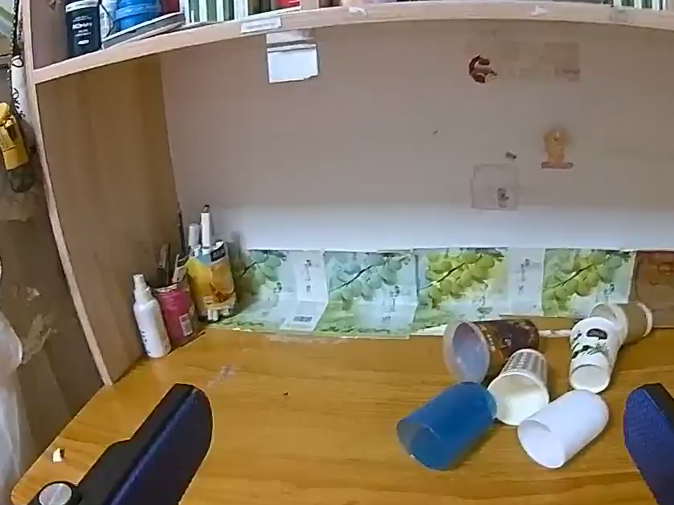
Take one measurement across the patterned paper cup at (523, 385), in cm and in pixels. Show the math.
Actual span: about 6.6 cm
Edges: (491, 395), (547, 378)
Apparent span = sqrt((547 - 491)^2 + (395 - 378)^2) = 59 px
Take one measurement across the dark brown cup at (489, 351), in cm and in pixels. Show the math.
Actual span: about 12.7 cm
Edges: (444, 355), (540, 348)
Apparent span = sqrt((540 - 444)^2 + (355 - 348)^2) = 96 px
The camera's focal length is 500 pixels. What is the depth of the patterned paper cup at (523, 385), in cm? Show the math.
Distance from the camera = focal length * actual span / apparent span = 500 * 6.6 / 59 = 55.9 cm
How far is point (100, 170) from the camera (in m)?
0.590
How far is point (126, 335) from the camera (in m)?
0.648
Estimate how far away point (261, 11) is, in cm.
52.9
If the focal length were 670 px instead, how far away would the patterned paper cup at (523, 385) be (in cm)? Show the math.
Distance from the camera = focal length * actual span / apparent span = 670 * 6.6 / 59 = 74.9 cm
